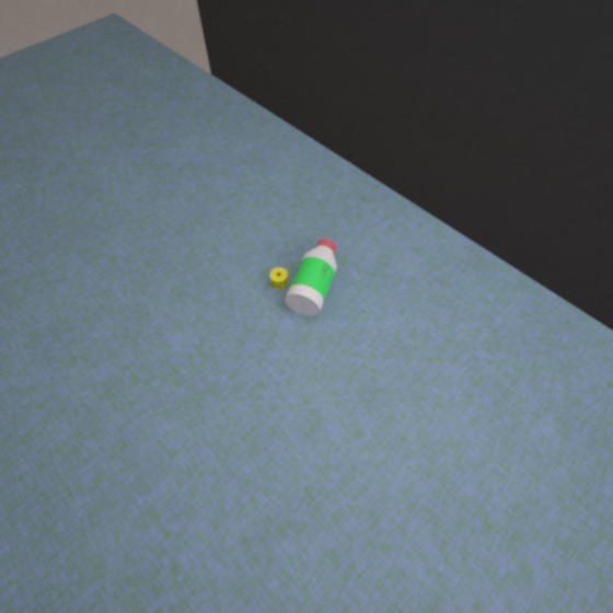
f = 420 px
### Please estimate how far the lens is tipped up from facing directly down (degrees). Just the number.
32

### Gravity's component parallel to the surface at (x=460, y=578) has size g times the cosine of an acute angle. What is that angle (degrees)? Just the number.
90

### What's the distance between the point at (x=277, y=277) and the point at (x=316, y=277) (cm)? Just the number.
6

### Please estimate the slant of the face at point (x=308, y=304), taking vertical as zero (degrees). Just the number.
1

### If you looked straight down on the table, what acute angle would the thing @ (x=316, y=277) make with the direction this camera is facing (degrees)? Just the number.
20

